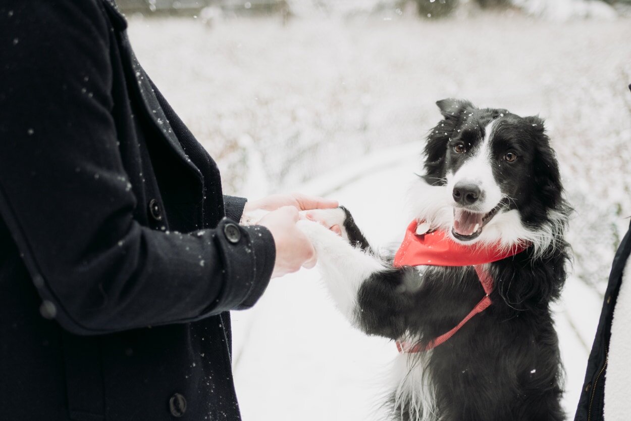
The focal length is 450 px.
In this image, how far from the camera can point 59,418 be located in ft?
2.57

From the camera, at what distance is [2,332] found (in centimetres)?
74

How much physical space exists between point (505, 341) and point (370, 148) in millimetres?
4293

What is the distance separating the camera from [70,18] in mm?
636

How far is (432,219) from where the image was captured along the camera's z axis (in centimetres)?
205

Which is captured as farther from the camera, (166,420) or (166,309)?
(166,420)

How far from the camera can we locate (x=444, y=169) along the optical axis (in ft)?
6.62

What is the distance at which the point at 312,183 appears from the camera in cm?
482

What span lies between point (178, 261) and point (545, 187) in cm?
167

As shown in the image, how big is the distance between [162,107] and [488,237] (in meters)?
1.35

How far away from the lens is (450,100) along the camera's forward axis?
6.77ft

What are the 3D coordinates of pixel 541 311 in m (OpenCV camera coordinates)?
(0.87, 0.39, 1.74)

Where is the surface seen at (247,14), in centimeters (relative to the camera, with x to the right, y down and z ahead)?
(-85, -243, 561)

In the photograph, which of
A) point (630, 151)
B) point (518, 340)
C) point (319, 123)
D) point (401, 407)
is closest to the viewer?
point (518, 340)

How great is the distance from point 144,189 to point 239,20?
5294 mm

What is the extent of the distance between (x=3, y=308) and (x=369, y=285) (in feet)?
4.16

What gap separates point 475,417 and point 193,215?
1.40m

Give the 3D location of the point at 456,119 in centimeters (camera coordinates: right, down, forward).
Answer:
(63, -41, 203)

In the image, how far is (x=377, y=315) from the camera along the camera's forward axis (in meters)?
1.77

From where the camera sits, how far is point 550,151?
1.89 meters

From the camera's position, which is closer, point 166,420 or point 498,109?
point 166,420

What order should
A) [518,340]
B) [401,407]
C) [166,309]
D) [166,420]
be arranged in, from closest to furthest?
[166,309] < [166,420] < [518,340] < [401,407]

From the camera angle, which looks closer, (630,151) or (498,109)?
(498,109)
